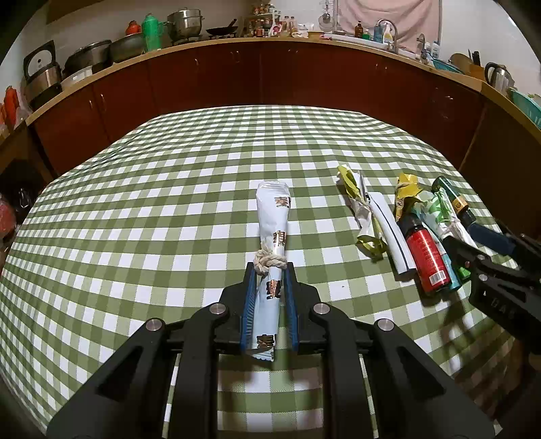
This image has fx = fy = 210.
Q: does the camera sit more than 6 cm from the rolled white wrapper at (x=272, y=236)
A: Yes.
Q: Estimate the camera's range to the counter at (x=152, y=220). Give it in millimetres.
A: I'd say 182 mm.
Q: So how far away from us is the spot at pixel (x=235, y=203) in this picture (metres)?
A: Around 0.195 m.
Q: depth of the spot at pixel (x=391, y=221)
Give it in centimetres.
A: About 16.2 cm.
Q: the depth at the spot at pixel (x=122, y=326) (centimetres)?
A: Approximately 11.3 cm.
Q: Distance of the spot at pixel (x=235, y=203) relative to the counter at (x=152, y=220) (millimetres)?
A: approx 85 mm
